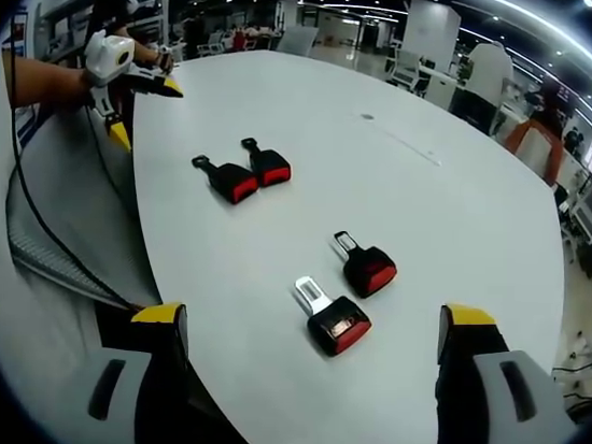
(1) Say the depth of the spot at pixel <205, 178>. (Unit: centimeters) No need to be exact. Write numbers in words.
Solution: thirty-seven centimetres
(2) Is the camera more than 70 centimetres away from the spot at pixel <181, 178>? (yes/no)
Solution: no
(3) Can you measure the spot at pixel <425, 52> to the spot at pixel <234, 62> in centimeters? No need to be exact. Write numbers in words.
Solution: four hundred forty-one centimetres
(4) distance the spot at pixel <181, 178> and the spot at pixel <205, 178>
(Unit: centimeters) No need to be exact. Write numbers in words.
Solution: five centimetres
(5) In three-dimensional space, how far apart are the spot at pixel <258, 75> and the spot at pixel <241, 191> in centimeters? No need to be exact. Write numbers in words.
Solution: eighty-eight centimetres
(6) From the camera's point of view, is the spot at pixel <258, 75> or the spot at pixel <241, 191> farther away?
Solution: the spot at pixel <258, 75>
(7) Check if the spot at pixel <304, 375> is closer to camera than the spot at pixel <425, 52>. (yes/no)
Solution: yes
(8) How far does the spot at pixel <234, 62> lie from the point of view of this shot in centimeters? No need to be exact. Write numbers in words.
Solution: one hundred nineteen centimetres
